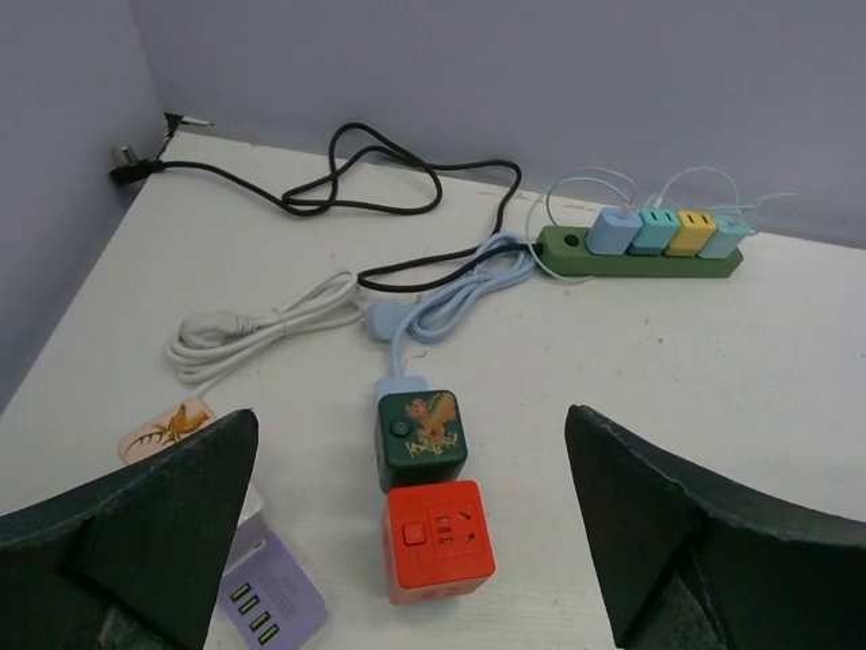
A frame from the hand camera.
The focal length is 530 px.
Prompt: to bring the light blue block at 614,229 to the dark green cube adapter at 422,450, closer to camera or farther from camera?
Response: closer

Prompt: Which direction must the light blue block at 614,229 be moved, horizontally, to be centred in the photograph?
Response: left

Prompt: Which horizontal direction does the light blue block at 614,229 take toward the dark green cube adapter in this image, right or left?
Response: left

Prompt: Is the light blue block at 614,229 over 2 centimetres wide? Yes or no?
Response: yes

